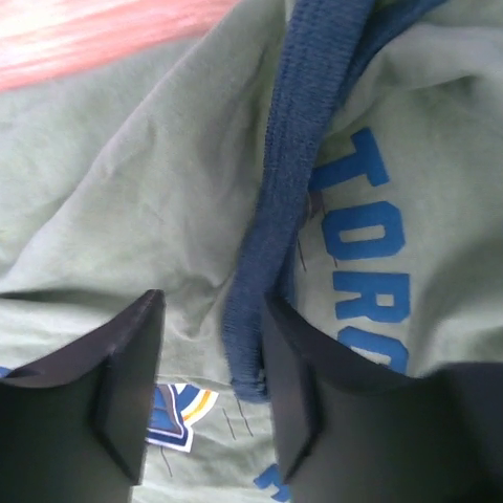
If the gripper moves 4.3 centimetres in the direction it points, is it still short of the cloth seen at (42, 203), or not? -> yes
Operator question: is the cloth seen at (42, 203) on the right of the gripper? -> no
